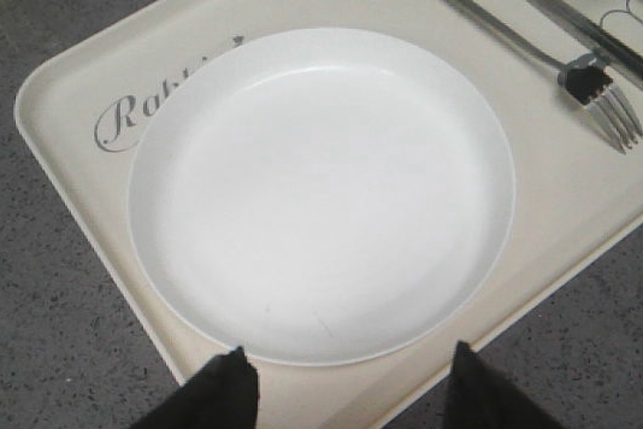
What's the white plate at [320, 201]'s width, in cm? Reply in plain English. From the image, the width of the white plate at [320, 201] is estimated at 18.3 cm.
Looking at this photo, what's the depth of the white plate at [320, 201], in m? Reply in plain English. From the lens, the white plate at [320, 201] is about 0.298 m away.
